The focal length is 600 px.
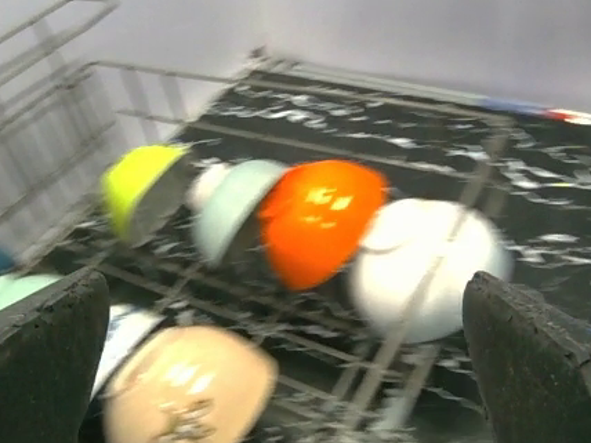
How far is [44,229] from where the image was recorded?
27.26 inches

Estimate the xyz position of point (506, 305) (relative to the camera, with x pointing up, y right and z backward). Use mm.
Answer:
(-17, 42, -120)

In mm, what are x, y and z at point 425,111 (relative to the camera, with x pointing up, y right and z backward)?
(149, 175, -801)

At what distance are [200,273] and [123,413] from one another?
26.7 centimetres

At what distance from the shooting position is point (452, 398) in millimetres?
486

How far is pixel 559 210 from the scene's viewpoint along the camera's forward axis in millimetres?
630

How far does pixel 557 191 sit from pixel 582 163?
61 millimetres

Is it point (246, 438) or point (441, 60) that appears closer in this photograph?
point (246, 438)

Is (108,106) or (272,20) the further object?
(272,20)

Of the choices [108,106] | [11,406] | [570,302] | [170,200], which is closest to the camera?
[11,406]

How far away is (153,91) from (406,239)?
1.660 ft

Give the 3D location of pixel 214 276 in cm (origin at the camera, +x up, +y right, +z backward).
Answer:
(-5.7, -8.4, -62.3)

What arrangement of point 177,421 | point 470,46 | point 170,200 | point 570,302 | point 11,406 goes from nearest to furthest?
point 11,406, point 177,421, point 570,302, point 170,200, point 470,46

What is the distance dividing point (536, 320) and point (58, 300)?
0.091 metres

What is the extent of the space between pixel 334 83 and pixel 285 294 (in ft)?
1.357

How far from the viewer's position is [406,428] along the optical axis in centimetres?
47.3

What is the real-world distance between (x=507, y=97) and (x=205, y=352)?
2.125 ft

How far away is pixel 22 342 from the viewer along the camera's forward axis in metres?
0.102

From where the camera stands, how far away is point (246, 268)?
623mm

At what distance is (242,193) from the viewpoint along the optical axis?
0.490 metres

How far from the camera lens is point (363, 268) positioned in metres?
0.444

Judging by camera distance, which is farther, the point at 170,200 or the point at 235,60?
the point at 235,60

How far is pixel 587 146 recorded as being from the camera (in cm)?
70.4
